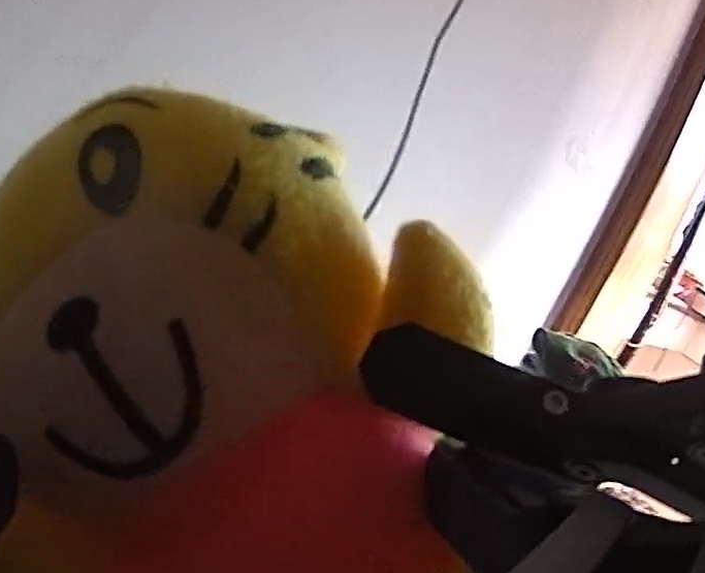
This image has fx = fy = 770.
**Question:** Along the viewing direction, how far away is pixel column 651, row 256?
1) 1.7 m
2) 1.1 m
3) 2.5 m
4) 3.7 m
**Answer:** 1) 1.7 m

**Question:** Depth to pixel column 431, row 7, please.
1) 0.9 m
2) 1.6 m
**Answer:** 1) 0.9 m

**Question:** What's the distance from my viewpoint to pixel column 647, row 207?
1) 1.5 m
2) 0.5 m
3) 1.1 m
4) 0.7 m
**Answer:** 1) 1.5 m

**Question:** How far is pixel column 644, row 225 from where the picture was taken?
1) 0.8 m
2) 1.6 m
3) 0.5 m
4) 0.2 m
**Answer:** 2) 1.6 m

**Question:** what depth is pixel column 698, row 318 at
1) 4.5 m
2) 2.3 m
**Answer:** 2) 2.3 m

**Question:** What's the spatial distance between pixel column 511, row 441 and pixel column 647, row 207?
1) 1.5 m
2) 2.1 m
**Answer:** 1) 1.5 m

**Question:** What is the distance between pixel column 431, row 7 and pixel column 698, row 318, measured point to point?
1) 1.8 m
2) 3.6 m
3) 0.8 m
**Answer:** 1) 1.8 m

